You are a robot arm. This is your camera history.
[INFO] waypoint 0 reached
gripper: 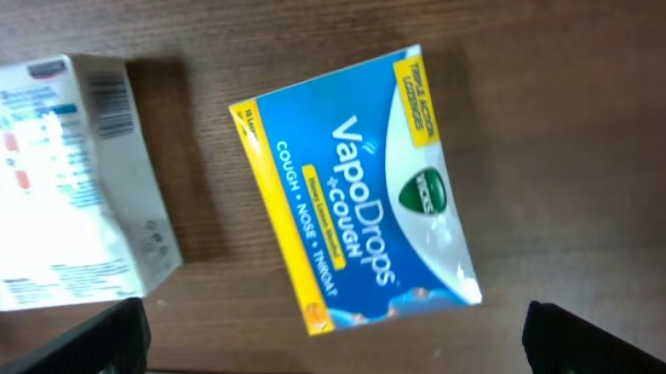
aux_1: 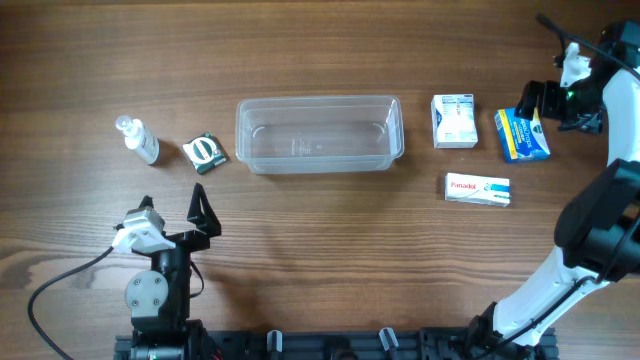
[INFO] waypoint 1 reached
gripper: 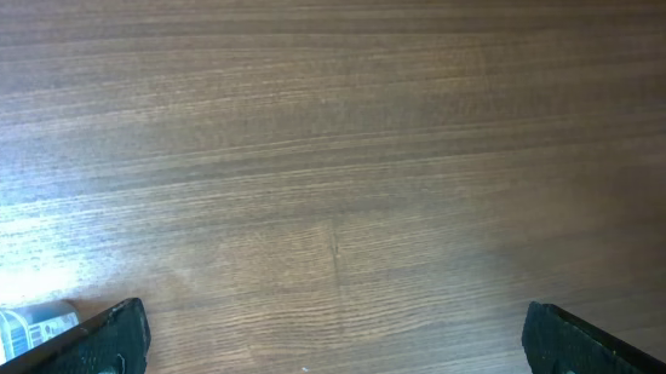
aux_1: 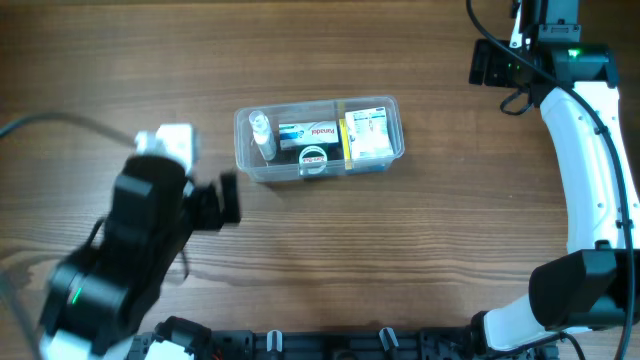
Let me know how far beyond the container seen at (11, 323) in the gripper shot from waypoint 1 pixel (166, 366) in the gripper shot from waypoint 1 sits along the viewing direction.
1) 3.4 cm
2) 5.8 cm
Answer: 2
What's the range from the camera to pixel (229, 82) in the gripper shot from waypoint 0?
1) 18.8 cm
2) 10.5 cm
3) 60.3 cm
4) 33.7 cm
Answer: 1
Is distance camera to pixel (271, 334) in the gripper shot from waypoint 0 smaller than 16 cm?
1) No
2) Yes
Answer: 1
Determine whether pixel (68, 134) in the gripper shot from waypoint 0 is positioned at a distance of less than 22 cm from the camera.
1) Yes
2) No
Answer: 1
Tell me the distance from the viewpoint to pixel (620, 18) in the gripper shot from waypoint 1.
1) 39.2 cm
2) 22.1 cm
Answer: 1
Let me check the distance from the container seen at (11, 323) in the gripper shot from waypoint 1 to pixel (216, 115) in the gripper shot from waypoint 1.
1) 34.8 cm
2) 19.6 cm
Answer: 2
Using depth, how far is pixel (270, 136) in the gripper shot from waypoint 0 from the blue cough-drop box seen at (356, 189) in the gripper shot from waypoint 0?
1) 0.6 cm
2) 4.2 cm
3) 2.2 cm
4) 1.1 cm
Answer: 2
